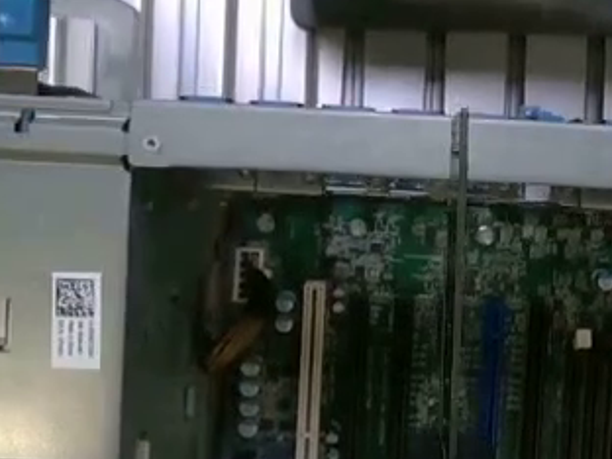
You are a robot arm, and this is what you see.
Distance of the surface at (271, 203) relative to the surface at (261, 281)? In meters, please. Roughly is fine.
~0.06 m
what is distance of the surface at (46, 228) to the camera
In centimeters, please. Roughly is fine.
~21 cm
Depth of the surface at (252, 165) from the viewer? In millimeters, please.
~204 mm
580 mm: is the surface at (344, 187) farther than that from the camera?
No
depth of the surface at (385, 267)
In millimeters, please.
~354 mm
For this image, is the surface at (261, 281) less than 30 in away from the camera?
Yes
